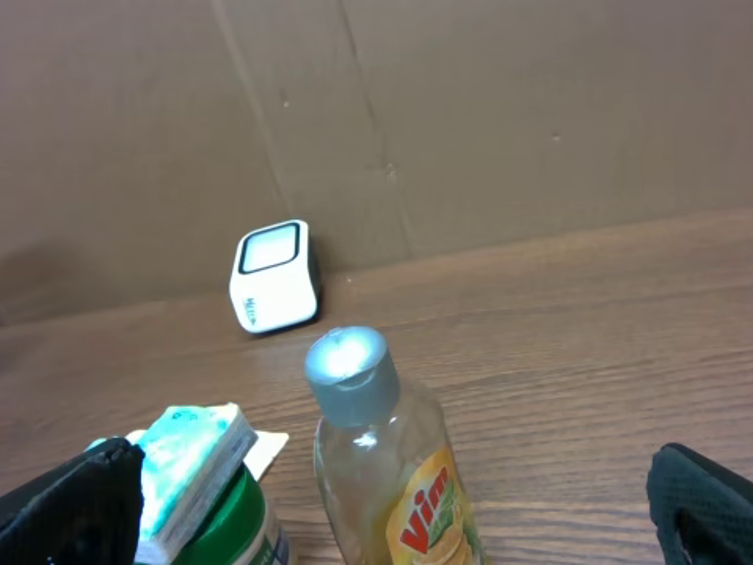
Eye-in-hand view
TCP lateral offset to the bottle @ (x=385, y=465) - left by 0.8 cm
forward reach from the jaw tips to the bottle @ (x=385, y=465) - 6.9 cm
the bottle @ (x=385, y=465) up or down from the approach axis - down
